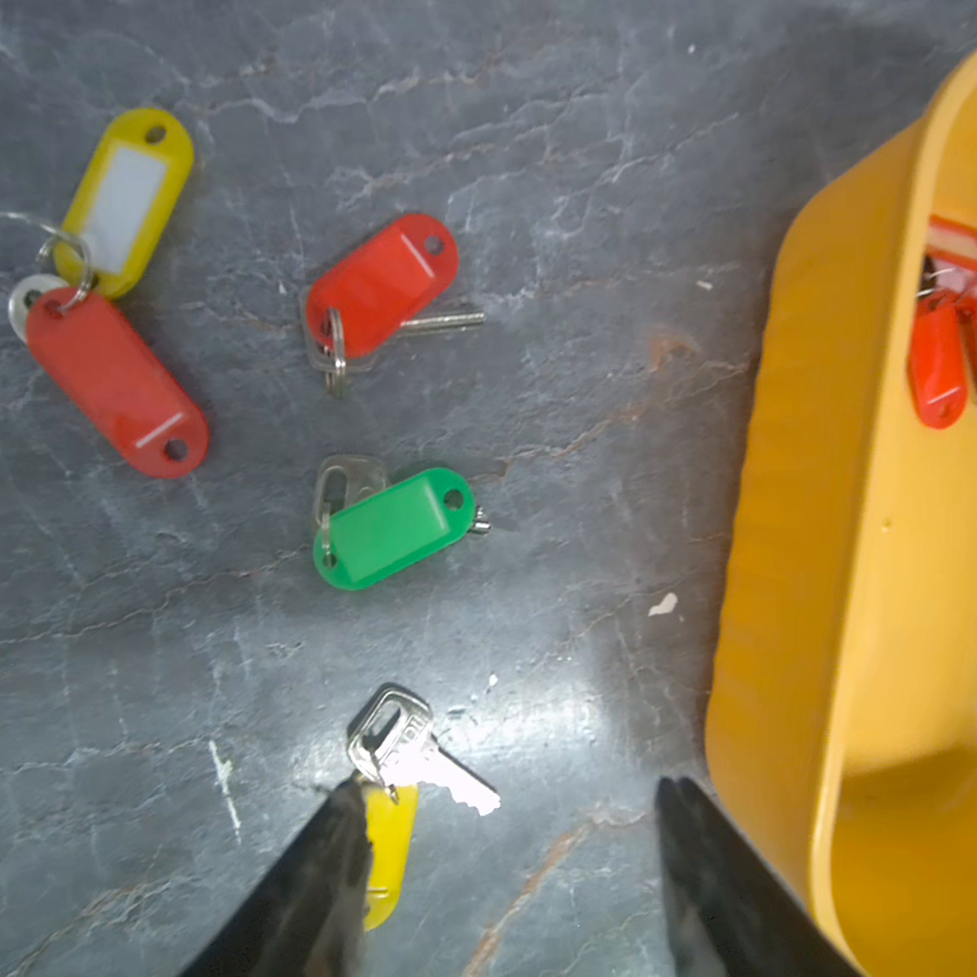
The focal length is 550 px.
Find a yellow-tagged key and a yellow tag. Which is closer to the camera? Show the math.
Yellow-tagged key: at (124, 201), depth ≈ 13.6 cm
Yellow tag: at (390, 819), depth ≈ 16.7 cm
Depths: 13.6 < 16.7
Closer to the camera: yellow-tagged key
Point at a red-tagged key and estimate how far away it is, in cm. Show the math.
Position in the image: (86, 343)
Edges: (84, 412), (151, 352)
Size in pixels = √((151 - 84)² + (412 - 352)²) = 90 px
Actual size ≈ 2.2 cm
Distance = focal length × actual size / size in pixels = 550 × 2.2 / 90 = 13.4 cm
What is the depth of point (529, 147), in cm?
17.0
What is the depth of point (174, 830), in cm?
15.3
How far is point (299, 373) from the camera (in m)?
0.155
